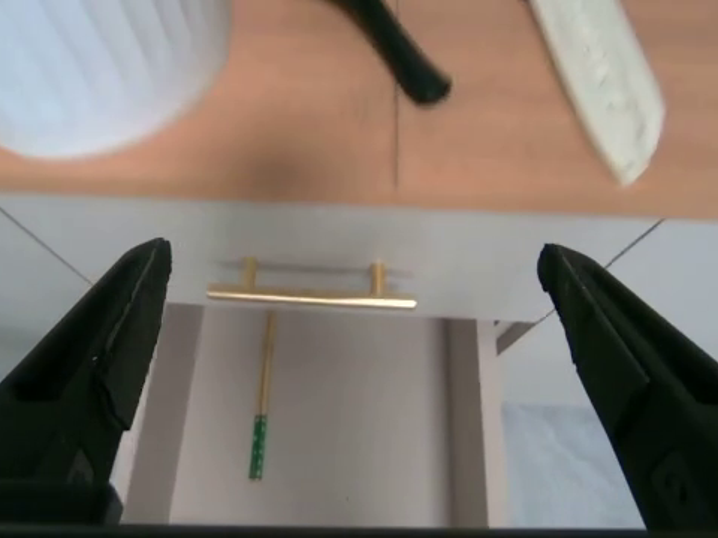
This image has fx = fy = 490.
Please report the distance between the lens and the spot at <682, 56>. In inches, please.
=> 12.0in
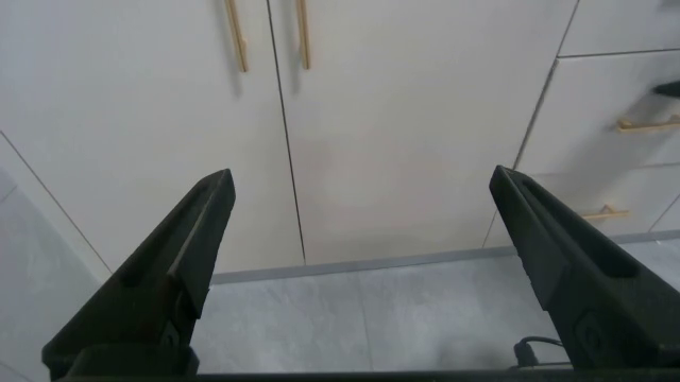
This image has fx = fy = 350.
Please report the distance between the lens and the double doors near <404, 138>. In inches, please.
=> 22.0in
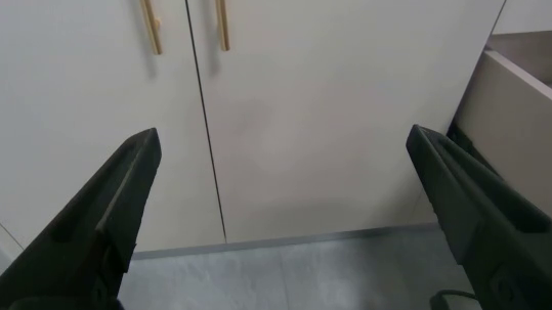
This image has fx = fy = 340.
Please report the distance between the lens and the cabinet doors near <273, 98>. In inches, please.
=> 18.7in
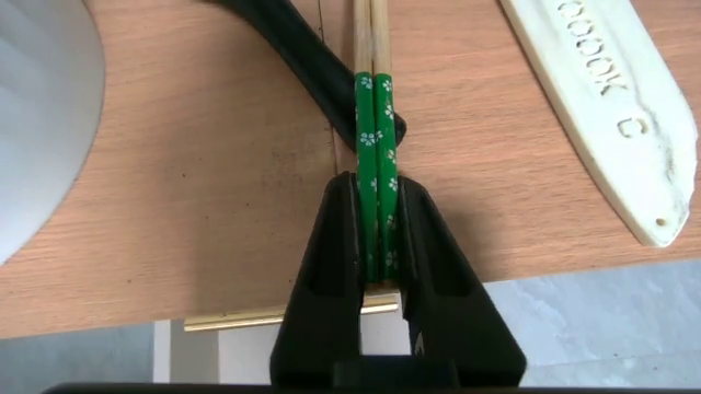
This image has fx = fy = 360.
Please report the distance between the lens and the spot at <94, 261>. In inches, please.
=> 5.8in
